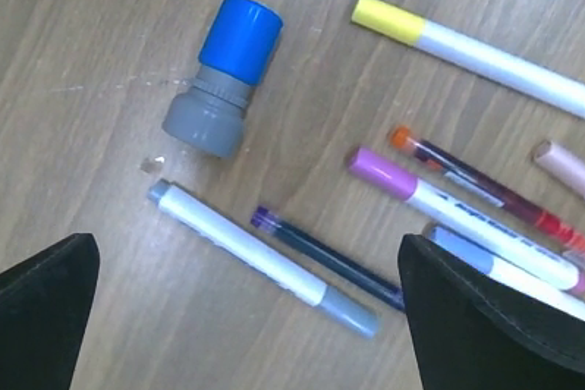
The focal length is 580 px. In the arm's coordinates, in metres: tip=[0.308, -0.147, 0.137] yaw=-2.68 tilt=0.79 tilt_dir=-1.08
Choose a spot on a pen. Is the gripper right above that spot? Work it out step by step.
Pen: pixel (170, 198)
Going straight down, the gripper lands at: (266, 194)
Offset right in the image ~ -0.042 m
Offset up in the image ~ -0.001 m
Image right, in the arm's axes = (cos(yaw), sin(yaw)) = (cos(-2.68), sin(-2.68)) = (-0.895, -0.445)
Image up, in the arm's axes = (-sin(yaw), cos(yaw)) = (0.445, -0.895)
Move = offset right * image right + offset up * image up = -0.042 * (-0.895, -0.445) + (-0.001) * (0.445, -0.895) = (0.037, 0.020) m
Target = tip + move = (0.308, -0.147) + (0.037, 0.020) = (0.345, -0.127) m
Distance to move = sqrt(0.037**2 + 0.020**2) = 0.042 m
Lined up (within 0.02 m)? 0.042 >= 0.02, so no
